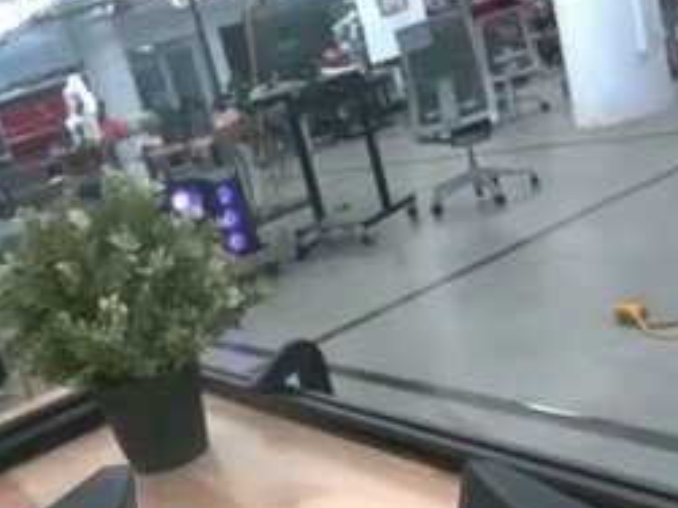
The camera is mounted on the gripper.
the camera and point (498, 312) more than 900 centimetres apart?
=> No
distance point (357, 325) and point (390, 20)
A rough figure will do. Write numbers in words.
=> Two hundred twenty-eight centimetres
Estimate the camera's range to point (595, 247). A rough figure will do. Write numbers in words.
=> Four hundred fourteen centimetres
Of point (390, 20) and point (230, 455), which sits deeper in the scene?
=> Point (390, 20)
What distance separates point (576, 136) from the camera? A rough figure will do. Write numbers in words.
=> Six hundred eight centimetres
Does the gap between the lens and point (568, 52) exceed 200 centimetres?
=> Yes
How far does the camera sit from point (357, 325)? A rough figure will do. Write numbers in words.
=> Three hundred eighty-seven centimetres
